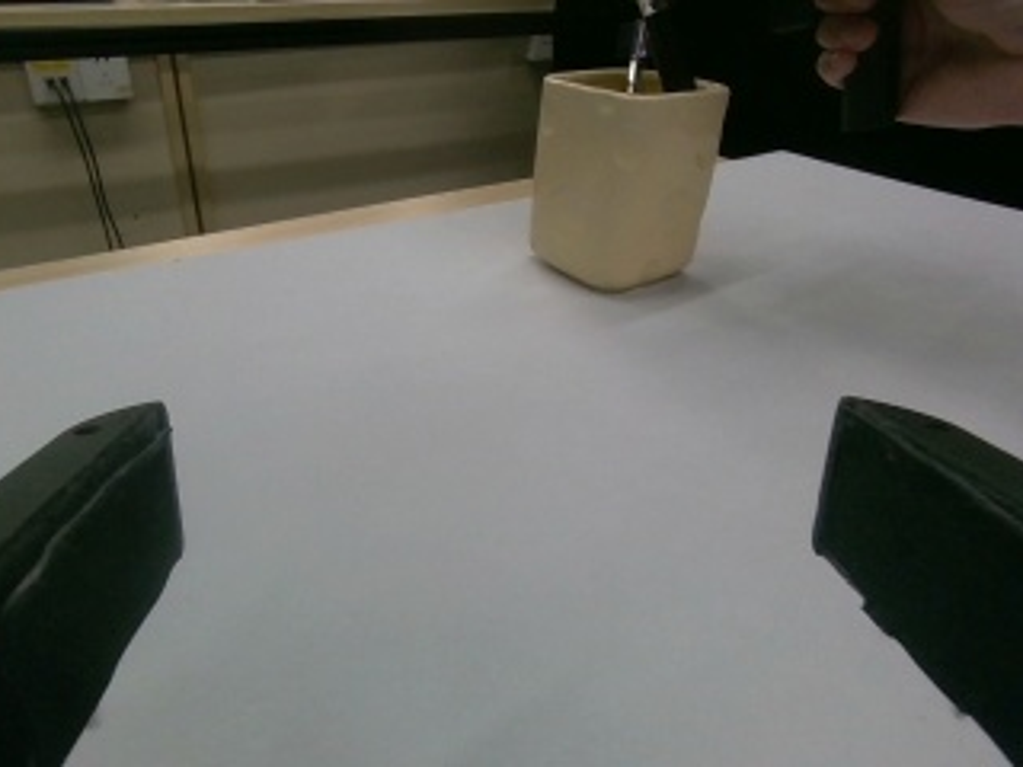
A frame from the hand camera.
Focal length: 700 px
Question: check: width of the cream square cup < 20 centimetres?
Answer: yes

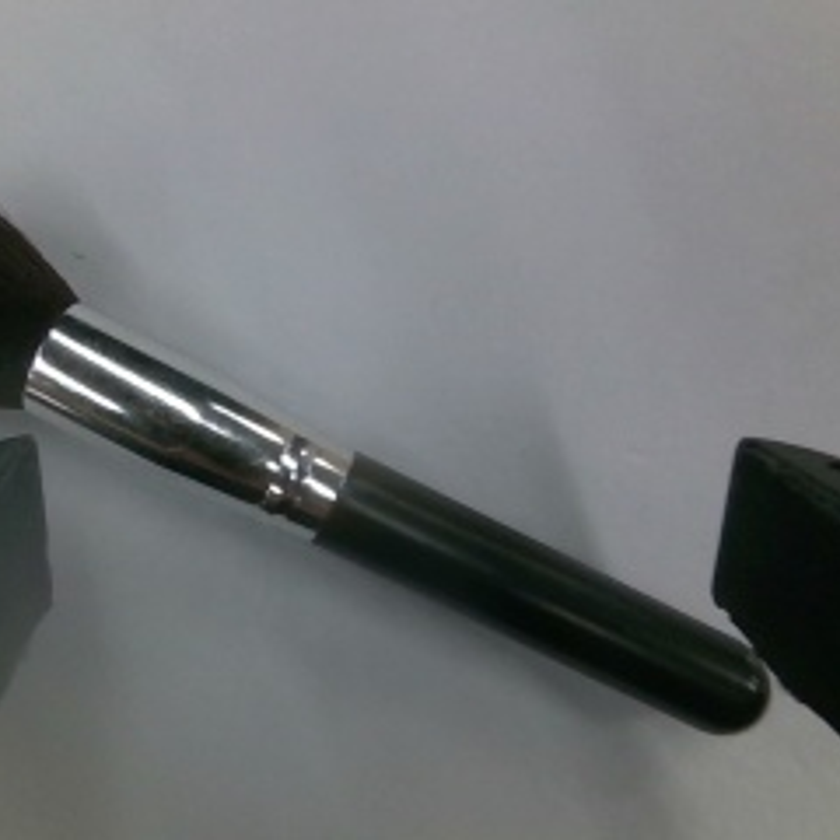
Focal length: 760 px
Question: check: width of the brush handle at pixel (x=393, y=526) < 3 centimetres?
Answer: yes

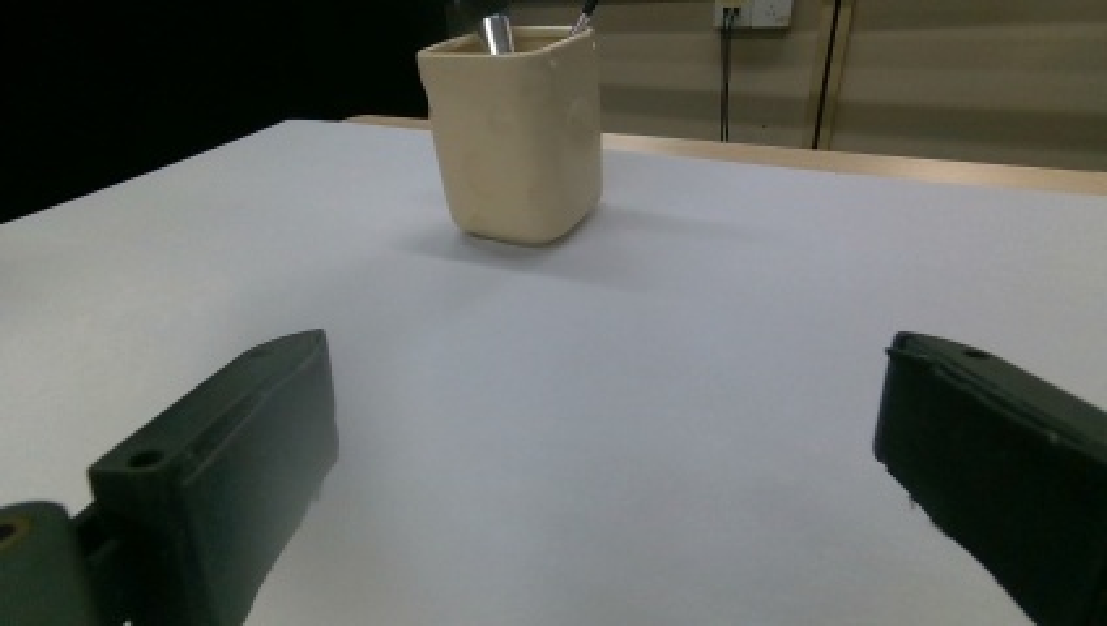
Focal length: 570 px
Question: check: width of the cup < 20 centimetres?
Answer: yes

